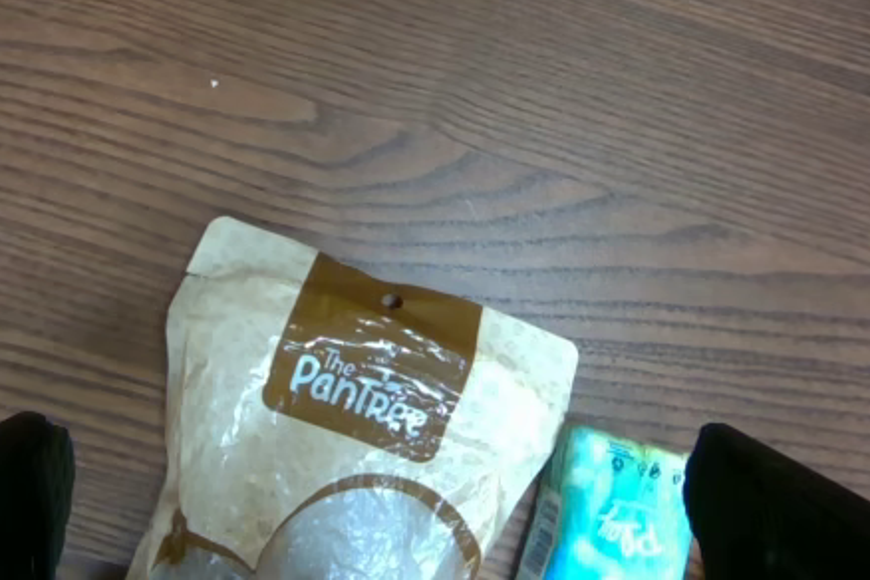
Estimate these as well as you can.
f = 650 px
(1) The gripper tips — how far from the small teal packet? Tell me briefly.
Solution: roughly 177 mm
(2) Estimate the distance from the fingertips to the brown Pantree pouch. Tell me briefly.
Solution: Around 137 mm, I'd say.
